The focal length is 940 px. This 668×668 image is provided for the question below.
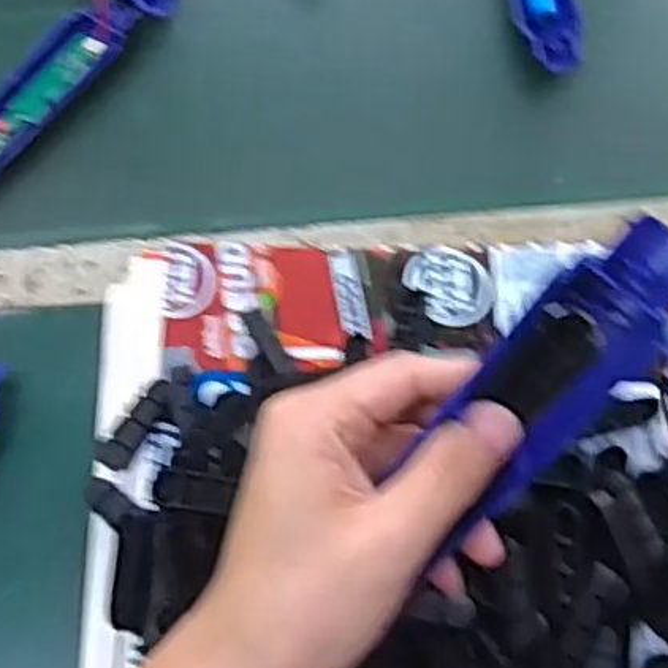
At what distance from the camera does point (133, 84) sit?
1.874ft

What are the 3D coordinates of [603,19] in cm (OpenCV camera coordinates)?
(18.3, -21.4, 61.6)

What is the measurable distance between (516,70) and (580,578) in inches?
13.23

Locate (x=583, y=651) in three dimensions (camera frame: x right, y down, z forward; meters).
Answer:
(0.100, 0.125, 0.398)

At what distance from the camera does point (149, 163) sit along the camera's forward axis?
0.57 meters

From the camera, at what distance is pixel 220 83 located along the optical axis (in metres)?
0.59

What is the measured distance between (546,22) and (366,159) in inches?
5.59

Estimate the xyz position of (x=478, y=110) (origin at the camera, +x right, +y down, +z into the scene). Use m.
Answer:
(0.094, -0.147, 0.596)

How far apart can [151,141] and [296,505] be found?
0.34 meters

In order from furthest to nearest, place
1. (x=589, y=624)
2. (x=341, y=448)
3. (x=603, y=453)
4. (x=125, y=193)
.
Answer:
(x=125, y=193)
(x=603, y=453)
(x=589, y=624)
(x=341, y=448)

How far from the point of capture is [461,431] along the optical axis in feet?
1.03

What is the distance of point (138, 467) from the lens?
459 millimetres

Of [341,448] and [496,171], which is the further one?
[496,171]

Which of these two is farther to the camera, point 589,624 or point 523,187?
point 523,187

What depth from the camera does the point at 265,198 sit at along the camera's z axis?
593mm

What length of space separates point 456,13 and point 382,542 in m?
0.43

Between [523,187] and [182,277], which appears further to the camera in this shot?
[523,187]

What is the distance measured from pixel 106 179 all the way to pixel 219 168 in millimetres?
70

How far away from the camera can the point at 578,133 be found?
58.8cm

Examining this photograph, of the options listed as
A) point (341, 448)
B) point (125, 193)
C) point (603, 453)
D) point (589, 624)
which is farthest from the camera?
point (125, 193)

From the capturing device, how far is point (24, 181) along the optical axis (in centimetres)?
55.5

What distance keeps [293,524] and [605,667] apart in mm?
173

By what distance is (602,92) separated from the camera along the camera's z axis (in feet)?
1.96
